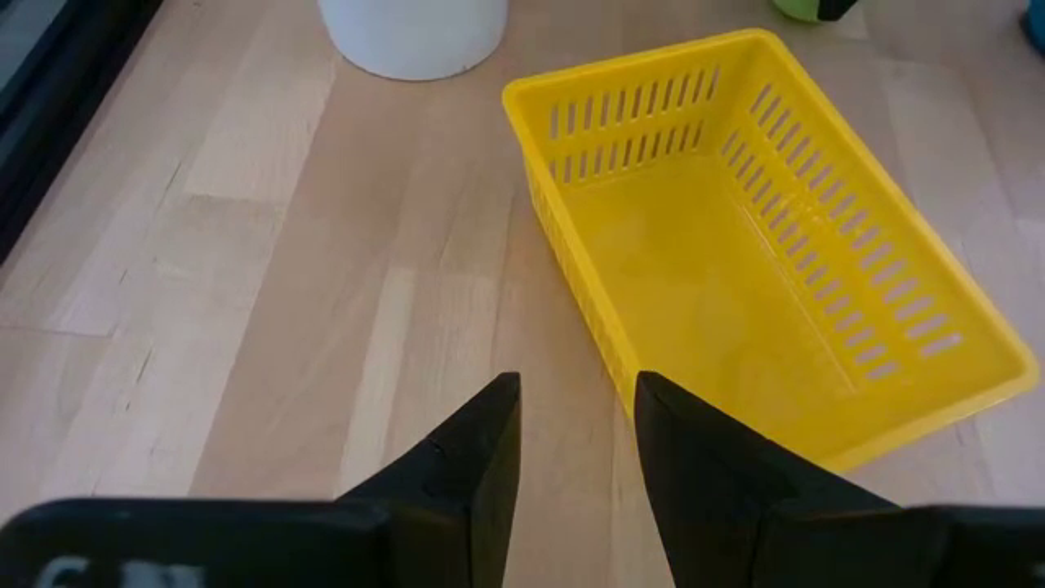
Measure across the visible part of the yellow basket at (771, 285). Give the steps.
Physical size ≈ 15.2 cm
Edge pixels: (676, 46), (865, 461)
Size in the image = √((865 - 676)² + (461 - 46)²) = 456 px
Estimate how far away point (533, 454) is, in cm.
18.7
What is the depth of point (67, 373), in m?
0.19
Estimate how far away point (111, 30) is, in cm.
25.1
